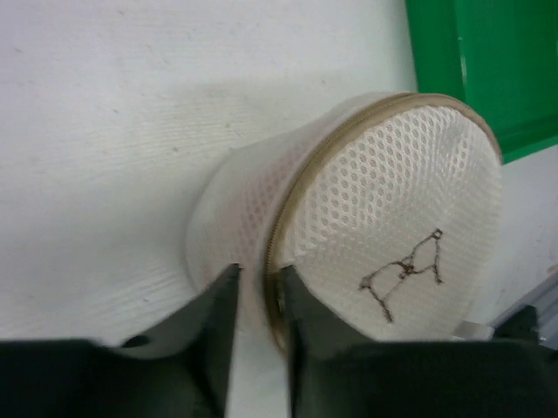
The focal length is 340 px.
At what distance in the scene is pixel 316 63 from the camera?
0.294m

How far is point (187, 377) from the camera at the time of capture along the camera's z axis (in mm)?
63

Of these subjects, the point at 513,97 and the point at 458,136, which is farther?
the point at 513,97

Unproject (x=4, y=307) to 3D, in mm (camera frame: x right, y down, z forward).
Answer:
(-160, 55, 192)

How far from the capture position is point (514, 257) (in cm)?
47.9

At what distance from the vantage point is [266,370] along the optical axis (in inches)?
11.07

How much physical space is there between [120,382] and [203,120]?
0.738 feet

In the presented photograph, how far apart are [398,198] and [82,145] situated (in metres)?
0.189

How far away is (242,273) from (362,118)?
84mm

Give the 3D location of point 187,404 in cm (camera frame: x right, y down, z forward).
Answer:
(-1.8, 3.6, 6.3)

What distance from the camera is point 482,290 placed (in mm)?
441

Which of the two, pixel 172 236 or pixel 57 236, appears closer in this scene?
pixel 57 236

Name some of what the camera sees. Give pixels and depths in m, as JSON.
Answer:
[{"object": "laundry bag", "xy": [391, 200], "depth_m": 0.155}]

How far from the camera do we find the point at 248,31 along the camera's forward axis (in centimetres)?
26.1

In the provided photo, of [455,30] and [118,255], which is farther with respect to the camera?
[455,30]

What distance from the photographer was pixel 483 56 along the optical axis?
1.369 ft

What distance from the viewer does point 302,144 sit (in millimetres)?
147

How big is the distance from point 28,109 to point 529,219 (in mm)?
598
